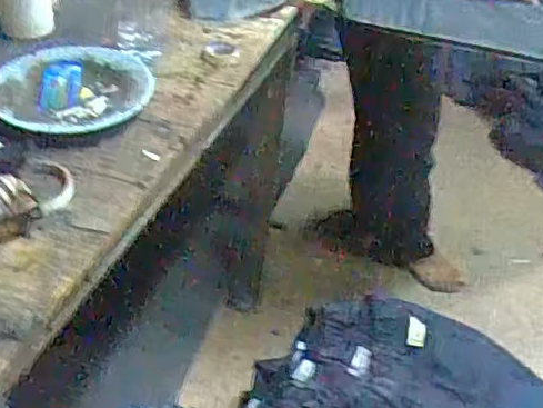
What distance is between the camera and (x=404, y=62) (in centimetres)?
142.6

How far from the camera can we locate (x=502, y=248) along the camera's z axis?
2023mm

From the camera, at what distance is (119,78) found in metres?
0.822

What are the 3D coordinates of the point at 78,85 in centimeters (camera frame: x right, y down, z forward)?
(-24.3, -14.9, 80.7)

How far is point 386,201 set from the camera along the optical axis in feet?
5.952

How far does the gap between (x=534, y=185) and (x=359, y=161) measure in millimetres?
1053

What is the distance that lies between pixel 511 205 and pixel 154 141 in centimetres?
167.2

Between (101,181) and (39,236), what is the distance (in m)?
0.105

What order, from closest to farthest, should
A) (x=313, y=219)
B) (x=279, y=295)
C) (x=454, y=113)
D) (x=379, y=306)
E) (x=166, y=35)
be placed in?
(x=166, y=35) → (x=379, y=306) → (x=279, y=295) → (x=313, y=219) → (x=454, y=113)

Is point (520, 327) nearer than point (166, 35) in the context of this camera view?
No

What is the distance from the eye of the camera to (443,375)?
1.047 metres

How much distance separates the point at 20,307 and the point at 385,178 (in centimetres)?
133.4

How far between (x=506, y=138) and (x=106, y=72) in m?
1.861

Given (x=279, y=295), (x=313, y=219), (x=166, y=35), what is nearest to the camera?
(x=166, y=35)

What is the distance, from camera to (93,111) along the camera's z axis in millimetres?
769

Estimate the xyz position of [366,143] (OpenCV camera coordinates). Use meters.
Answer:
(0.241, -0.154, 1.693)

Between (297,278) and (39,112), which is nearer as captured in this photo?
(39,112)

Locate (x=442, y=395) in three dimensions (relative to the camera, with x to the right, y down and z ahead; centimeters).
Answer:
(25.1, 28.0, 102.1)

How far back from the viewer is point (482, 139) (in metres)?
2.392

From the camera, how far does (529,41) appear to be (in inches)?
48.22

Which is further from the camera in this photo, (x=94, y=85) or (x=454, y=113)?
(x=454, y=113)

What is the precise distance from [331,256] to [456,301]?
354mm

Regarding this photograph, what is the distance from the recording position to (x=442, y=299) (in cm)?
180.6
